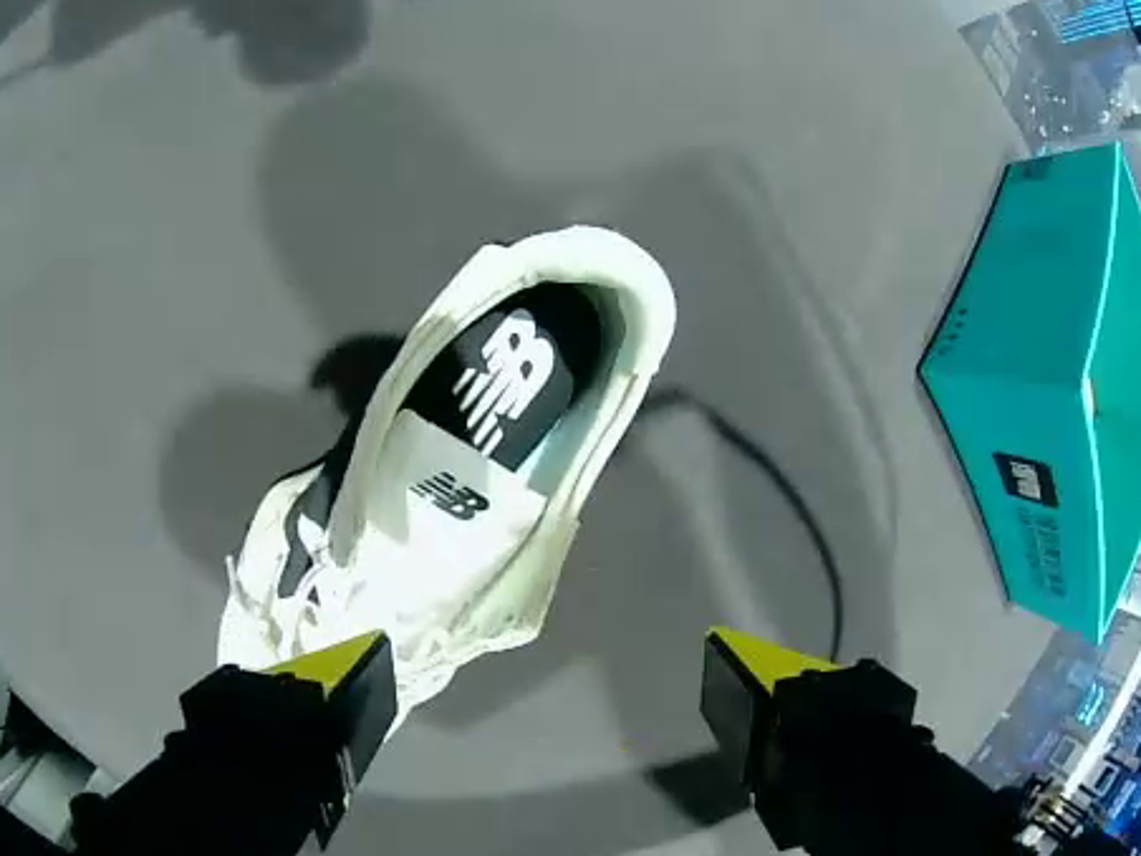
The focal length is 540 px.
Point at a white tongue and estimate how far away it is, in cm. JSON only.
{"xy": [450, 513], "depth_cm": 17.3}
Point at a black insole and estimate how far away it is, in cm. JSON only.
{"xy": [518, 367], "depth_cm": 21.6}
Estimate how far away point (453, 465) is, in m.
0.171
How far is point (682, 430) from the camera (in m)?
0.283
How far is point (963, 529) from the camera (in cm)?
36.6
